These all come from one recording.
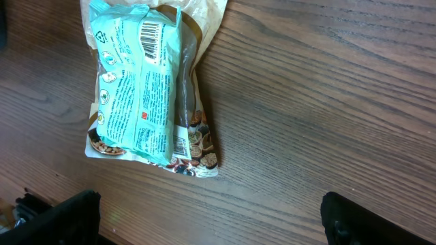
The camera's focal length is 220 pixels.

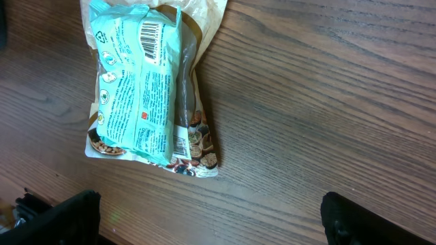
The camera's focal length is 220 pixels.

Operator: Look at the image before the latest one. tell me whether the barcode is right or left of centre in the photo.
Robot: left
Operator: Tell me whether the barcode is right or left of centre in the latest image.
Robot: left
